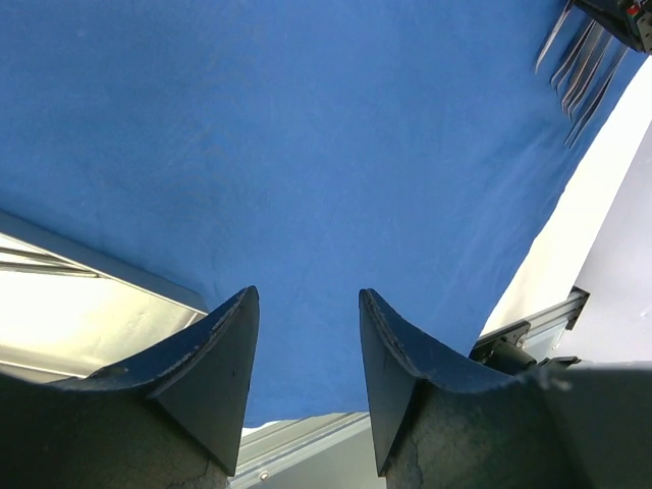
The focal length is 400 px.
Question: what is the distance from camera to the spot at (x=604, y=274) minus the distance to the spot at (x=359, y=123)
Answer: 47.1 cm

Question: what is the distance from camera to the spot at (x=273, y=302) minus the distance to the spot at (x=299, y=127)
Answer: 5.7 cm

Question: what is the distance from camera to the spot at (x=263, y=184) minus the distance to the spot at (x=43, y=24)
Answer: 10.1 cm

Question: Distance of the spot at (x=113, y=261) from the lens?
Answer: 24.5 cm

Question: how far the spot at (x=263, y=184) from the spot at (x=113, y=261)
Answer: 10.9 cm

